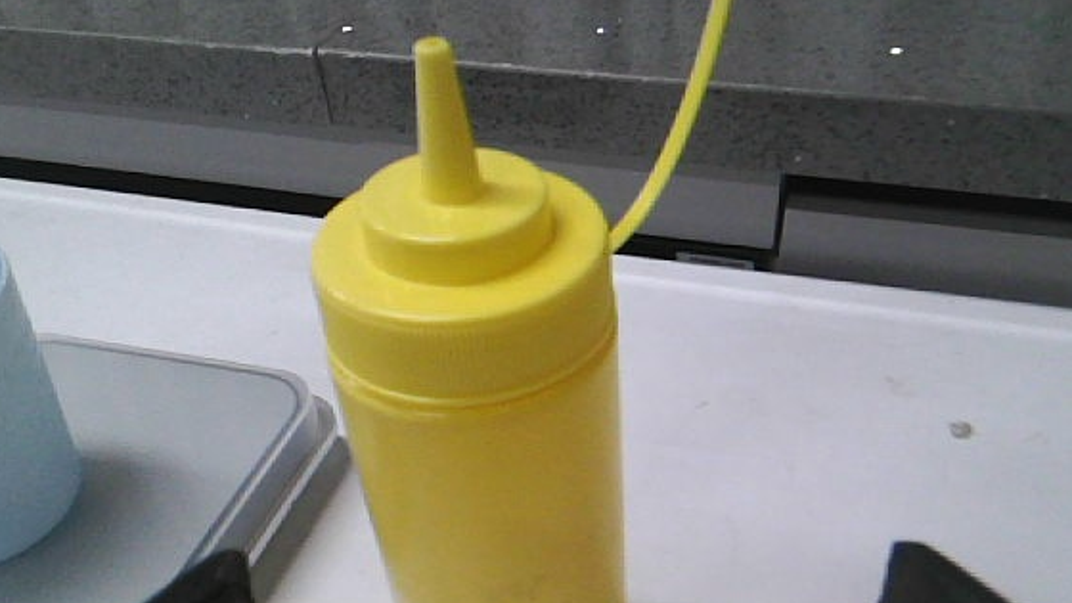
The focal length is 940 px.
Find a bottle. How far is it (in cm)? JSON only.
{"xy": [464, 267], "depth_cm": 17.2}
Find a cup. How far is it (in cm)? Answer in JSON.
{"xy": [22, 469], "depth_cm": 28.2}
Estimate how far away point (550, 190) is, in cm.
19.7
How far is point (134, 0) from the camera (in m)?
0.527
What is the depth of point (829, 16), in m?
0.459
